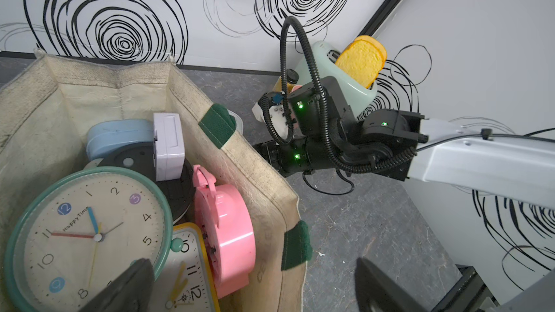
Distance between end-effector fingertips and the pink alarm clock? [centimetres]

12.4

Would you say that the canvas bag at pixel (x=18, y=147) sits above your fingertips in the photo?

yes

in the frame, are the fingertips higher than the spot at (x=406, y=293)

yes

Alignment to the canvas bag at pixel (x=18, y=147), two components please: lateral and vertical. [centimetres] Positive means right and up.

[-19.6, +0.3]

